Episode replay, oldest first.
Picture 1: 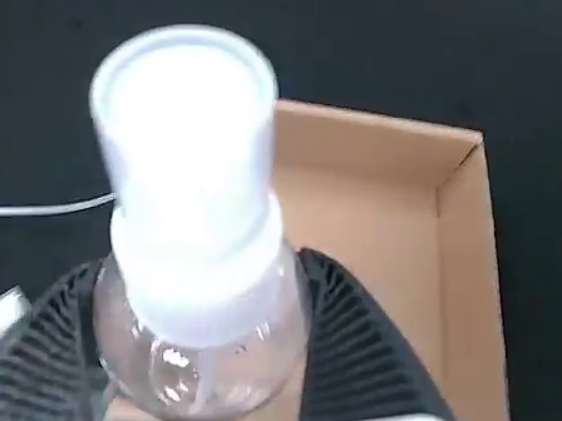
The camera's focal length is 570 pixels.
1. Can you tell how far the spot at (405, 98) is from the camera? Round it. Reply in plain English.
That's 33 cm.
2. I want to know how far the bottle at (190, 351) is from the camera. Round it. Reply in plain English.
Around 11 cm.
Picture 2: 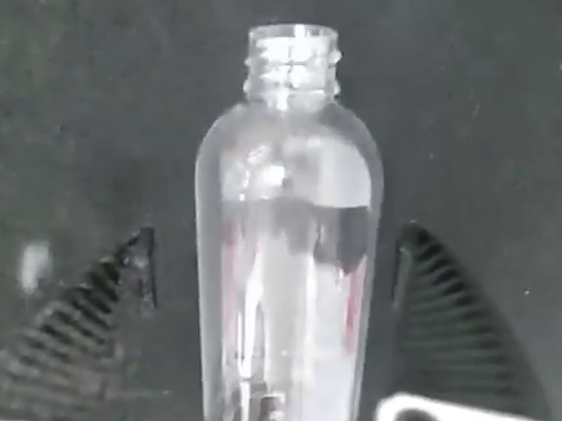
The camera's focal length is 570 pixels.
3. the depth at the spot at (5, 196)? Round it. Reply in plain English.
I'd estimate 14 cm.
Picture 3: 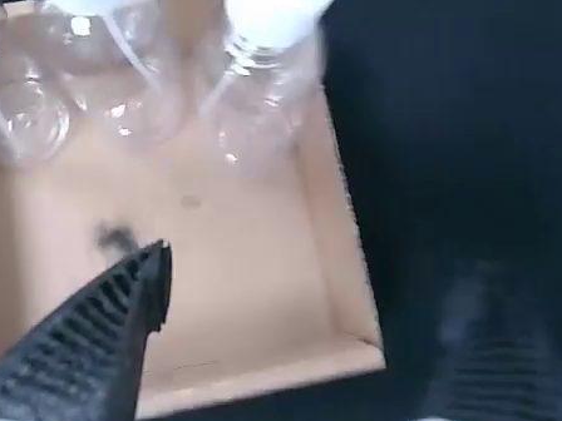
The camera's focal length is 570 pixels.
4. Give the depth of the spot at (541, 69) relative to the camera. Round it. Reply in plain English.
Maybe 26 cm.
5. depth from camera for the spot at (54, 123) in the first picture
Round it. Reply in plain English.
Maybe 29 cm.
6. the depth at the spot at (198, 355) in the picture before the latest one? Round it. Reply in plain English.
Somewhere near 17 cm.
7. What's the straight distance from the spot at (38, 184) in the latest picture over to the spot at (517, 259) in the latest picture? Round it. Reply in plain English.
Approximately 20 cm.
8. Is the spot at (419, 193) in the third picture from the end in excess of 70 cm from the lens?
no
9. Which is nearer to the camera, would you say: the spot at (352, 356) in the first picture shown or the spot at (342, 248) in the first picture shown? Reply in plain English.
The spot at (352, 356) in the first picture shown is nearer.
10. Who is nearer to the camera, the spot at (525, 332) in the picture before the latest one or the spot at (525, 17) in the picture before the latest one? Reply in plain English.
The spot at (525, 17) in the picture before the latest one is closer.
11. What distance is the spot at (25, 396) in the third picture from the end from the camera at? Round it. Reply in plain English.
Maybe 8 cm.
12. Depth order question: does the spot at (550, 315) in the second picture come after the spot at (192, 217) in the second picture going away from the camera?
yes
